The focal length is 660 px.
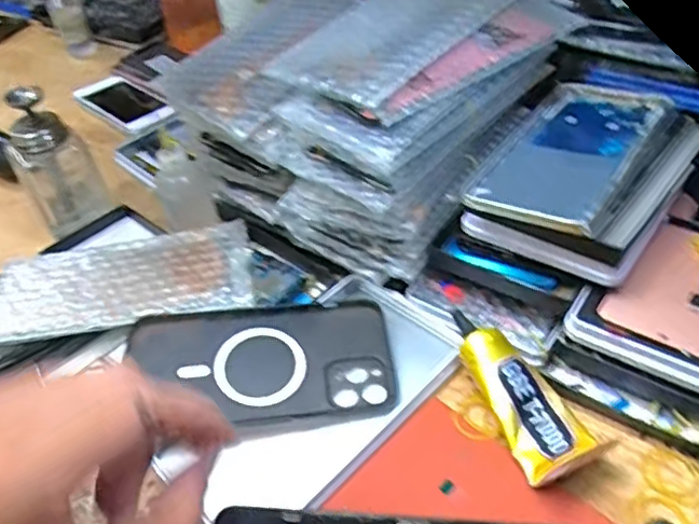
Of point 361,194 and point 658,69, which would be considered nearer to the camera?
point 361,194

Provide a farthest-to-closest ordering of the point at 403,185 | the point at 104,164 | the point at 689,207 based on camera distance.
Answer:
1. the point at 104,164
2. the point at 689,207
3. the point at 403,185

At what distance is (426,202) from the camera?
1.349ft

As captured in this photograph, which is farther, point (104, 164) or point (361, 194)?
point (104, 164)

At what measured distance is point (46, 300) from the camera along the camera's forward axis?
0.446 meters

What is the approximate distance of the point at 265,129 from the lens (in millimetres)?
425

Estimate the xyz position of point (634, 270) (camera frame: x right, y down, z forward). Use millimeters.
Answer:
(169, 5, 389)

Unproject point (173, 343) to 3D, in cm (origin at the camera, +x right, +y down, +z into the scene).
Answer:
(-11.1, 5.1, 41.5)

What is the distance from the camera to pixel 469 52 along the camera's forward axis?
1.312ft

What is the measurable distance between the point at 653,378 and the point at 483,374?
0.297ft

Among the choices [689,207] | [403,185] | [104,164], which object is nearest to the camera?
[403,185]

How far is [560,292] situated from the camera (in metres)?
0.398

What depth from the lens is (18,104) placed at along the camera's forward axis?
0.460 meters

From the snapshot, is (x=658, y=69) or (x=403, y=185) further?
(x=658, y=69)

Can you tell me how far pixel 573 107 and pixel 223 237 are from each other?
0.261 m

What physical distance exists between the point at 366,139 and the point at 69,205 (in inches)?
11.36

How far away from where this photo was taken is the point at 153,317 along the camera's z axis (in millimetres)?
425

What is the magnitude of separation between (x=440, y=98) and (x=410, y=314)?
14.1 cm

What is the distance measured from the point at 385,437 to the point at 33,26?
0.737 m

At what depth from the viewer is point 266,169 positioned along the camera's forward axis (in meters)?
0.453

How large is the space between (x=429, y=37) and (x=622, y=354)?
216mm

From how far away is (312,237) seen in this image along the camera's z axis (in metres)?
0.458

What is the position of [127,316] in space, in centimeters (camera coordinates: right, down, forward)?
(-14.5, 3.6, 43.0)
